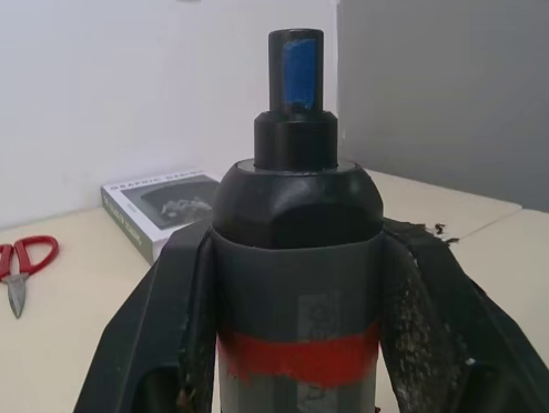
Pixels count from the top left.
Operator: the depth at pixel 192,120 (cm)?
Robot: 66.5 cm
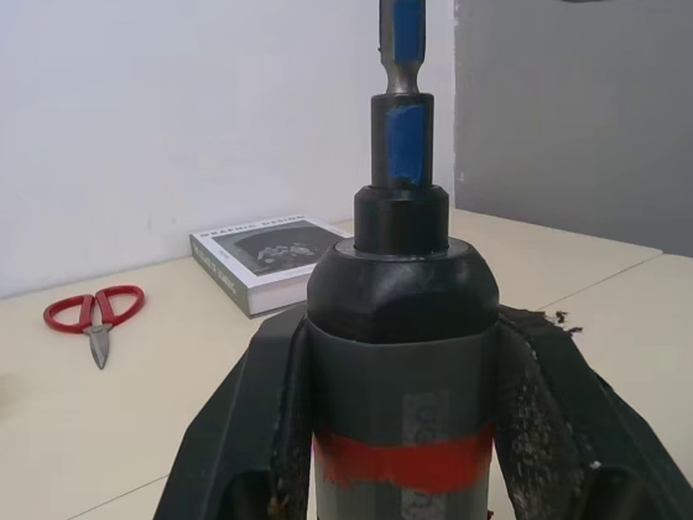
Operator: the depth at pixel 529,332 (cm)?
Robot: 7.6 cm
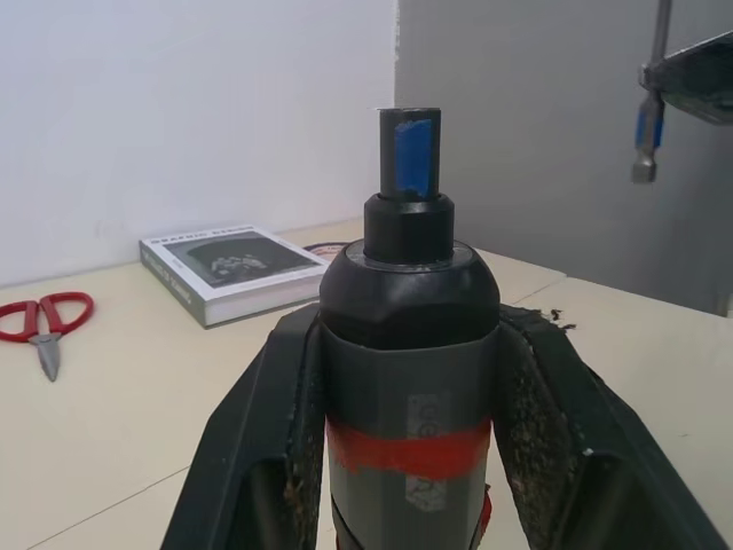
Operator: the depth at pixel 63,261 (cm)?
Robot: 51.9 cm
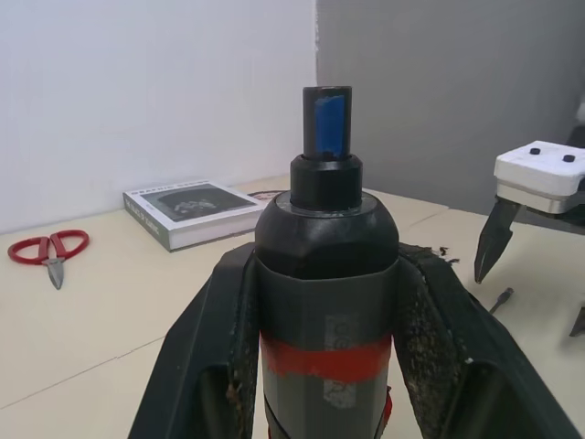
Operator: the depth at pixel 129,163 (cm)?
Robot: 60.5 cm
